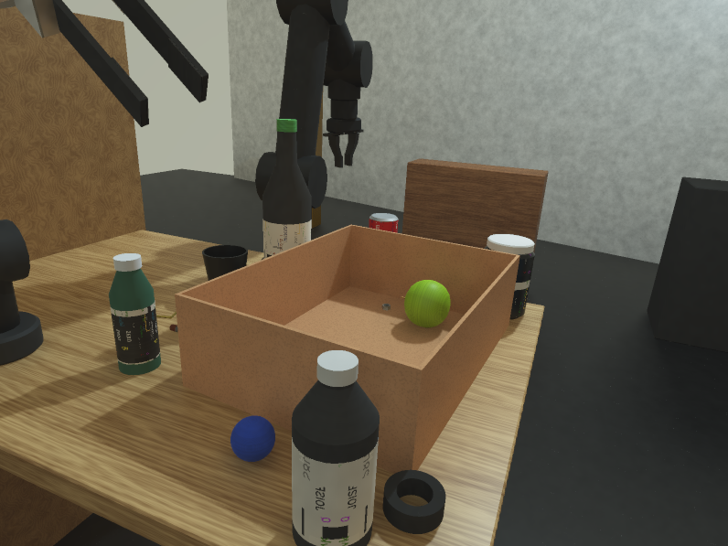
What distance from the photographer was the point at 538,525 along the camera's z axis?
1.270 meters

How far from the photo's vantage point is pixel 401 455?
1.527ft

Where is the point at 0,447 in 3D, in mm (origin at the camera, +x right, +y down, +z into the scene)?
(-357, 172, 486)

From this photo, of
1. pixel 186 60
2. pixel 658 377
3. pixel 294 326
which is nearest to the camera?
pixel 186 60

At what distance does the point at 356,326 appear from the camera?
765 mm

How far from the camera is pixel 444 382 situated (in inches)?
19.86

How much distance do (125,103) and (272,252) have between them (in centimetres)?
47.3

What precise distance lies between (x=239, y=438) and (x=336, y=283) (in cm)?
44.0

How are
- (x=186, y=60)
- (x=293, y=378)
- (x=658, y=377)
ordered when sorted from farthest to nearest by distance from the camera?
(x=658, y=377) → (x=293, y=378) → (x=186, y=60)

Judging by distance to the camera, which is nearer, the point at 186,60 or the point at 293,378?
the point at 186,60

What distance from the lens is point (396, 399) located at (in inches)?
17.70

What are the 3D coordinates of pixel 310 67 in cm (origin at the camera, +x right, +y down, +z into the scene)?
(-9.3, -35.7, 85.9)

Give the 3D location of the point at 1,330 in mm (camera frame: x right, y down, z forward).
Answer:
(-460, 73, 627)

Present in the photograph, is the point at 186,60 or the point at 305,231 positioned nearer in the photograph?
the point at 186,60

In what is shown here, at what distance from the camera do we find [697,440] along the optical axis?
5.343ft

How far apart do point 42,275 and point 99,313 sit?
23.1 cm

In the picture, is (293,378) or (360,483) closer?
(360,483)

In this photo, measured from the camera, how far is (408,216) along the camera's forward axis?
2.803m

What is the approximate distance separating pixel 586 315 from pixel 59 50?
2451 millimetres

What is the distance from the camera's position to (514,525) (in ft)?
4.155

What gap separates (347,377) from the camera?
0.350m

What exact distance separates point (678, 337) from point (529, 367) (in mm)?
2031

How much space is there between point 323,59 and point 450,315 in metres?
0.500
